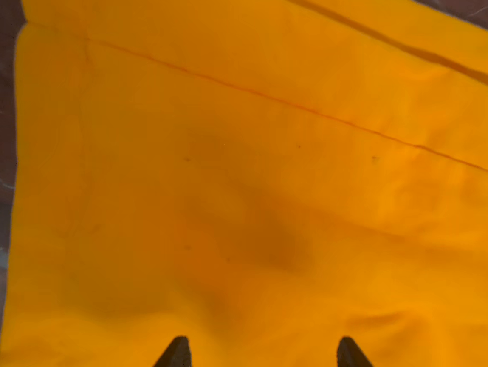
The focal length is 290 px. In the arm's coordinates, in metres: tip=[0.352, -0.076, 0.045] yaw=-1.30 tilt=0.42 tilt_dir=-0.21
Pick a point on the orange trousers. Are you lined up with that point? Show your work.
Orange trousers: at (302, 203)
Going straight down, the gripper lands at: (250, 310)
Error right in the picture ≈ 0.022 m
Error up in the picture ≈ 0.044 m
Picture right, in the arm's axes = (cos(yaw), sin(yaw)) = (cos(-1.30), sin(-1.30)) = (0.267, -0.964)
Picture up, in the arm's axes = (-sin(yaw), cos(yaw)) = (0.964, 0.267)
Move = error right × picture right + error up × picture up = 0.022 × (0.267, -0.964) + 0.044 × (0.964, 0.267) = (0.048, -0.009) m
New position = tip + move = (0.352, -0.076) + (0.048, -0.009) = (0.400, -0.085) m
Length of the move = √(0.048² + (-0.009)²) = 0.049 m
Lined up (within 0.02 m)? 0.049 ≥ 0.02, so no
